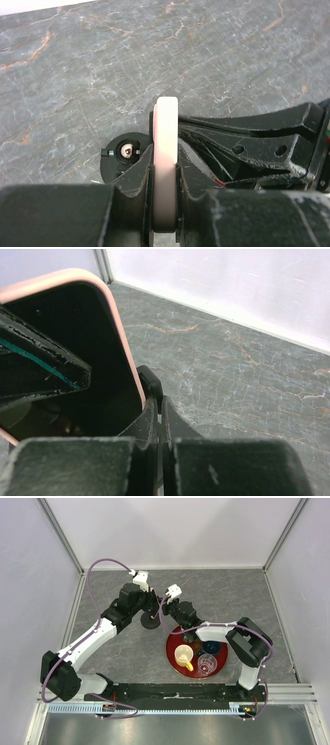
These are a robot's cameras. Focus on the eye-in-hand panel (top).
Let's figure out how wide the phone located at column 166, row 124 is. No need to be exact.
1 centimetre
hey which is further back, the phone located at column 166, row 124 or the worktop located at column 93, row 62
A) the worktop B) the phone
A
I'm curious how long the phone located at column 166, row 124 is.
A) 4 centimetres B) 7 centimetres
B
